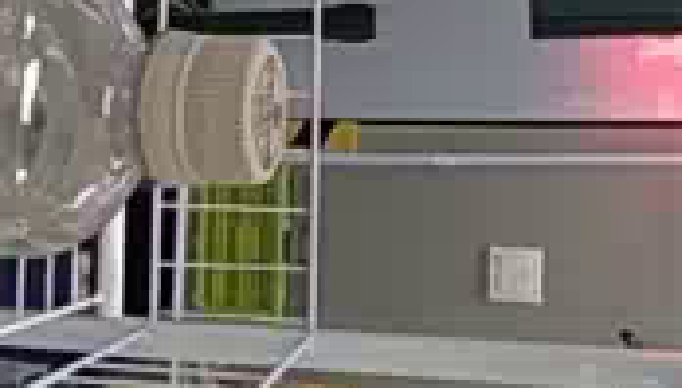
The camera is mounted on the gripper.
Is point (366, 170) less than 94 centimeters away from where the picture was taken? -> no
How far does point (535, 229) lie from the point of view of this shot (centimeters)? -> It's roughly 198.1 centimeters from the lens.
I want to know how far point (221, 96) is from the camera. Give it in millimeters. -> I'd estimate 156 millimeters.
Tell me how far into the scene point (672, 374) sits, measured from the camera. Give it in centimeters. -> Looks like 37.2 centimeters.
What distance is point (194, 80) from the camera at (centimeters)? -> It's about 15.6 centimeters away.
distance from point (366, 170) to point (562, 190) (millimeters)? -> Looks like 449 millimeters.
